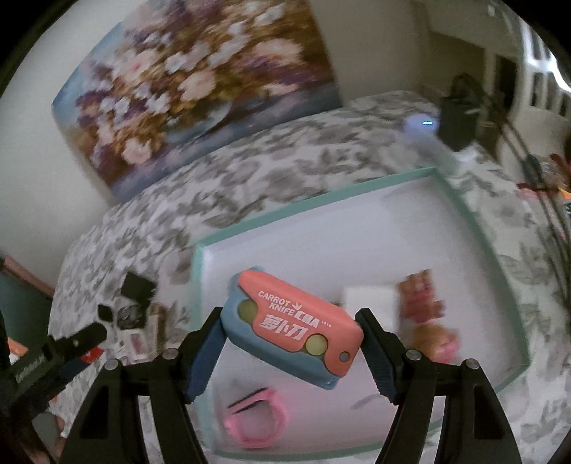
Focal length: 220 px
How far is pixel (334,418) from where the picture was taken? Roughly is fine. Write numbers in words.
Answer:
fourteen centimetres
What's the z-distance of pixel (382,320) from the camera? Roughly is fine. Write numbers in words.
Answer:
fourteen centimetres
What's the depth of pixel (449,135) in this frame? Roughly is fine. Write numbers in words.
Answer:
nineteen centimetres
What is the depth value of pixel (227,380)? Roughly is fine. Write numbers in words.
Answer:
eighteen centimetres
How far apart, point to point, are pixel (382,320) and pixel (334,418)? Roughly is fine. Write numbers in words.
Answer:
nine centimetres
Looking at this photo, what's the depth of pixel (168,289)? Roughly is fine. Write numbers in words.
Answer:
twenty-six centimetres
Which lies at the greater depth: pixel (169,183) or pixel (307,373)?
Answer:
pixel (169,183)
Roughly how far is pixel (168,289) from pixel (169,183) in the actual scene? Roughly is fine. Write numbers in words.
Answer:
twenty-five centimetres
